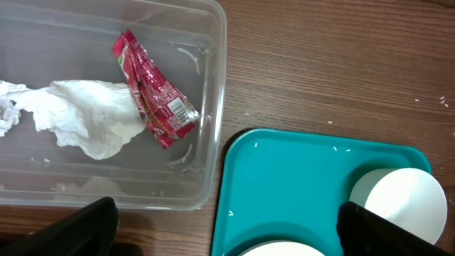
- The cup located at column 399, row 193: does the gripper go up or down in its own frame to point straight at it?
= down
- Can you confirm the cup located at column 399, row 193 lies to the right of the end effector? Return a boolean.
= true
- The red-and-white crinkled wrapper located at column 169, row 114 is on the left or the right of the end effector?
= left
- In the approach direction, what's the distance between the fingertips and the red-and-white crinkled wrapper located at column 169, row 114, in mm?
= 187
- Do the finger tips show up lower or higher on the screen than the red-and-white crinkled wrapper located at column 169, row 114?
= lower
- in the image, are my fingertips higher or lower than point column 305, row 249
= higher
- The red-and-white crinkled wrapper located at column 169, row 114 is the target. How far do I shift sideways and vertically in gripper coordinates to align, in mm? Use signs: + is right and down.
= [-71, 36]
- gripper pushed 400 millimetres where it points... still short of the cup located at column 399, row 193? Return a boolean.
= false
